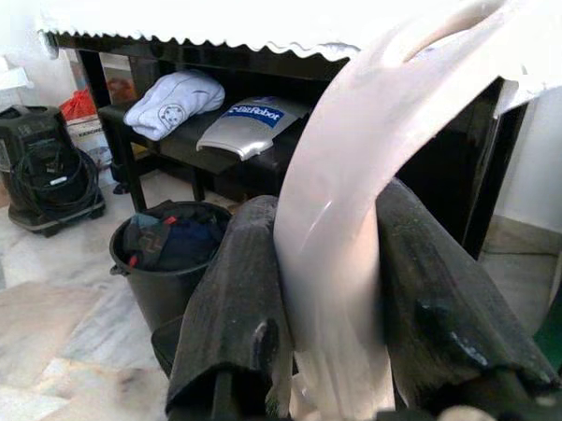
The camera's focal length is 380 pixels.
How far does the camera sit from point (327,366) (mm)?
Somewhere near 74 mm.
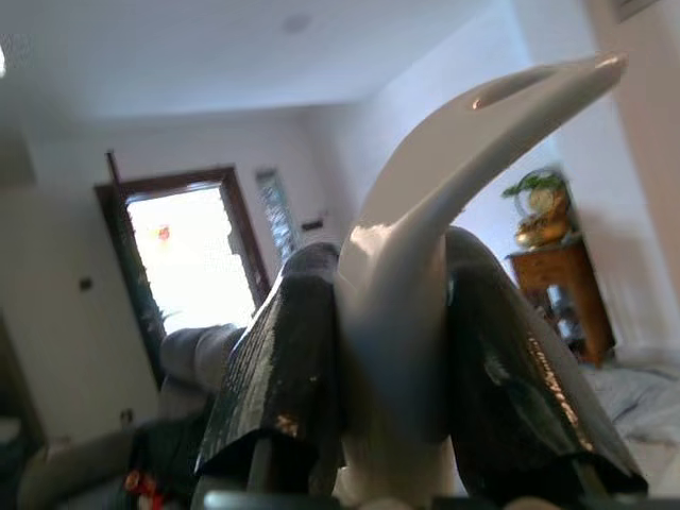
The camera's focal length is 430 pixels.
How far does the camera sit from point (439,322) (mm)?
Somewhere near 64 mm.
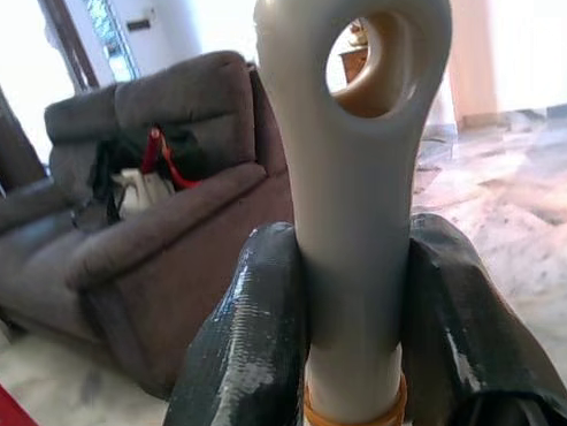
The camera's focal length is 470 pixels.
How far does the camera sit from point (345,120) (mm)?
Somewhere near 65 mm.
